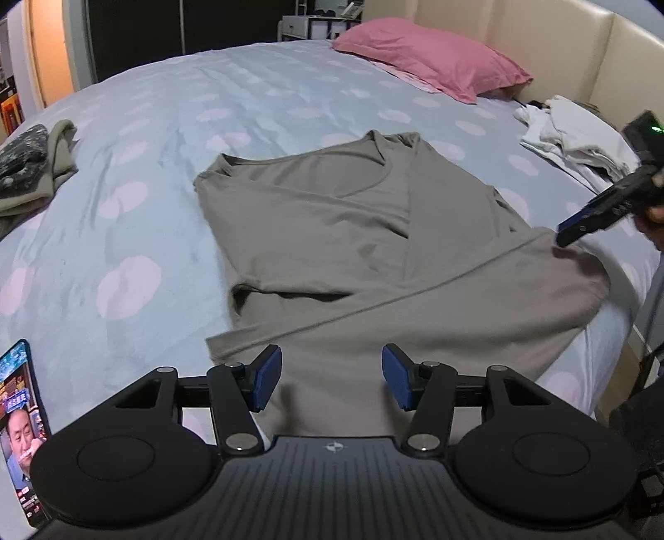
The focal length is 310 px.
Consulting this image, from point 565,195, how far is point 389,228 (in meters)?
0.395

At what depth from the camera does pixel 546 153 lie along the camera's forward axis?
1.685ft

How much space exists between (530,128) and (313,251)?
649mm

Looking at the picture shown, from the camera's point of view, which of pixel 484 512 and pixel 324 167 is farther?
pixel 324 167

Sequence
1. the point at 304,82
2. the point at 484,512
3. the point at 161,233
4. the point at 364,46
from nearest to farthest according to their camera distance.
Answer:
the point at 484,512 < the point at 161,233 < the point at 304,82 < the point at 364,46

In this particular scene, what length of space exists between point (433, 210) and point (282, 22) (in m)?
2.135

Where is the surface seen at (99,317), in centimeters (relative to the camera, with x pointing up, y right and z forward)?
(-3.5, -20.6, 20.9)

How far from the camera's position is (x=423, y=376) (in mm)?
105

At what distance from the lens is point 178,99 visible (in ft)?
1.830

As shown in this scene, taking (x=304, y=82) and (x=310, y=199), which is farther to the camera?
(x=304, y=82)

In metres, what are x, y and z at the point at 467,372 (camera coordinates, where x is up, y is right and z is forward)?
(-0.068, 0.094, 0.199)

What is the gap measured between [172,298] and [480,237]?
11.59 inches

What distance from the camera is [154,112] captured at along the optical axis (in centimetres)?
51.1

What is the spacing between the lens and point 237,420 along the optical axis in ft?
0.234

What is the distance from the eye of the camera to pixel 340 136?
44.8cm

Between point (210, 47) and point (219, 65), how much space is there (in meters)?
1.405

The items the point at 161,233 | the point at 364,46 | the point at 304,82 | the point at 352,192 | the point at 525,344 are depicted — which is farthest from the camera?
the point at 364,46

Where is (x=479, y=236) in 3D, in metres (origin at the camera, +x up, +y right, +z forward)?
(0.041, 0.146, 0.290)

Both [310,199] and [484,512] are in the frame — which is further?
[310,199]

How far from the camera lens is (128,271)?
0.797 ft

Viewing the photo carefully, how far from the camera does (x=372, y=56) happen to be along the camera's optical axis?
89.5 cm

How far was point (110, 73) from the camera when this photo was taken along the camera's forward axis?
138.2 centimetres

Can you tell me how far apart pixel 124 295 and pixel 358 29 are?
1246 millimetres
